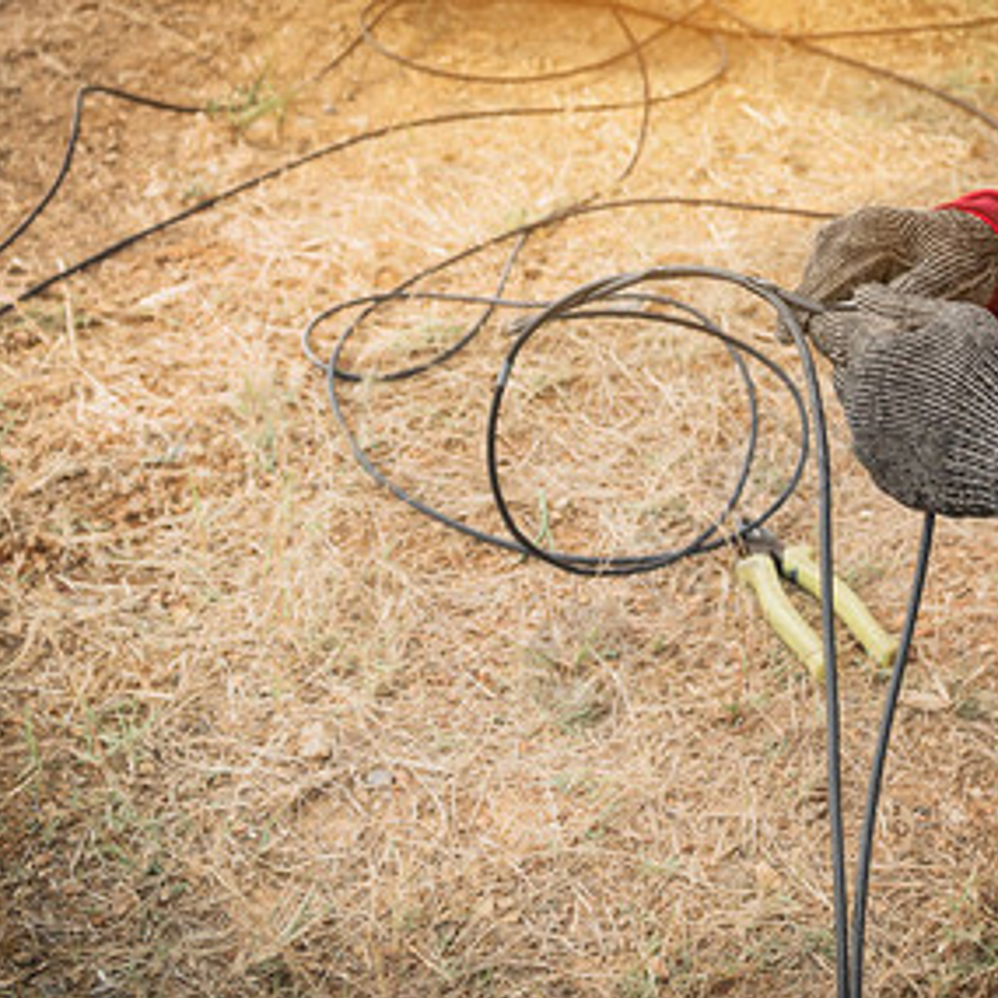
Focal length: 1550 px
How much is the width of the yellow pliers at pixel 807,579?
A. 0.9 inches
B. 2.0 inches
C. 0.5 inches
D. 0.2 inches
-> B
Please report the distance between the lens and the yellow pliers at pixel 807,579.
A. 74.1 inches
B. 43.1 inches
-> B
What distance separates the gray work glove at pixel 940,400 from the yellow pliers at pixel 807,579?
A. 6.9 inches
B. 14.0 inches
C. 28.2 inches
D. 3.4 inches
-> B
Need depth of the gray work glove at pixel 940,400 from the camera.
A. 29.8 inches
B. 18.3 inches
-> A
